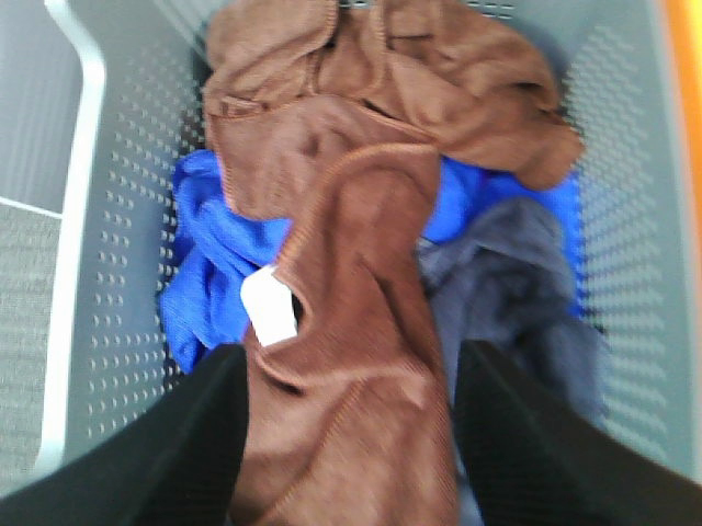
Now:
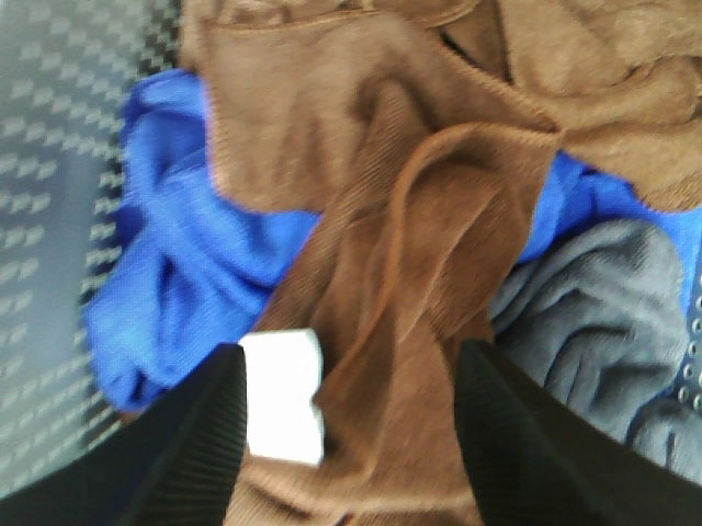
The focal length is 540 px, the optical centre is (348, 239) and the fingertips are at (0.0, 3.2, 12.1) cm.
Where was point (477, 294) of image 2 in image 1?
[399, 247]
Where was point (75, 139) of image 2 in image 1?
[146, 189]
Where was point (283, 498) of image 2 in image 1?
[283, 379]
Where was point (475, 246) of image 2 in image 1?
[392, 218]
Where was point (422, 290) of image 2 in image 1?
[356, 245]
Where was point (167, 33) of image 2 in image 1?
[195, 131]
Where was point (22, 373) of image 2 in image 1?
[122, 344]
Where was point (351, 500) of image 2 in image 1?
[323, 375]
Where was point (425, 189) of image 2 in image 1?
[349, 185]
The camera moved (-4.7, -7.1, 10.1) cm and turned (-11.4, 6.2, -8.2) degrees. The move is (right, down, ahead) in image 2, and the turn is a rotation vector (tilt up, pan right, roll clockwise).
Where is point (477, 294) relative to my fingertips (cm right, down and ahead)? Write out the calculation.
Same point in image 1: (399, 247)
Lens distortion: small
Without the rotation = (399, 247) rotated by (11.4, -6.2, 8.2) degrees = (347, 142)
Shift in y = 142 − 294 = -152 px
Pixels from centre = 142 − 239 = -97 px
Depth = (focal length × move down − pixels from centre × move ahead) ÷ shift = (540 × (-7.1) − (-97) × 10.1) ÷ (-152) = (-3834 − (-979.7)) ÷ (-152) = -2854.3 ÷ (-152) = 18.8 cm
Right of the camera = (x − centre x) × depth ÷ focal length = (477 − 348) × 18.8 ÷ 540 = 4.5 cm
Down from the camera = (y − centre y) × depth ÷ focal length = (294 − 239) × 18.8 ÷ 540 = 1.9 cm
From the fingertips = (right, down, depth) − fingertips = (4.5, 1.9, 18.8) − (0.0, 3.2, 12.1) = (4.5, -1.3, 6.7) cm
Is that point where the fingertips would close? no
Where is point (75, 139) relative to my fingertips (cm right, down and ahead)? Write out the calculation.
Same point in image 1: (146, 189)
Lens distortion: small
Without the rotation = (146, 189) rotated by (11.4, -6.2, 8.2) degrees = (83, 36)
Shift in y = 36 − 139 = -103 px
Pixels from centre = 36 − 239 = -203 px
Depth = (focal length × move down − pixels from centre × move ahead) ÷ shift = (540 × (-7.1) − (-203) × 10.1) ÷ (-103) = (-3834 − (-2050.3)) ÷ (-103) = -1783.7 ÷ (-103) = 17.3 cm
Right of the camera = (x − centre x) × depth ÷ focal length = (75 − 348) × 17.3 ÷ 540 = -8.7 cm
Down from the camera = (y − centre y) × depth ÷ focal length = (139 − 239) × 17.3 ÷ 540 = -3.2 cm
From the fingertips = (right, down, depth) − fingertips = (-8.7, -3.2, 17.3) − (0.0, 3.2, 12.1) = (-8.7, -6.4, 5.2) cm
Is that point where the fingertips would close? no
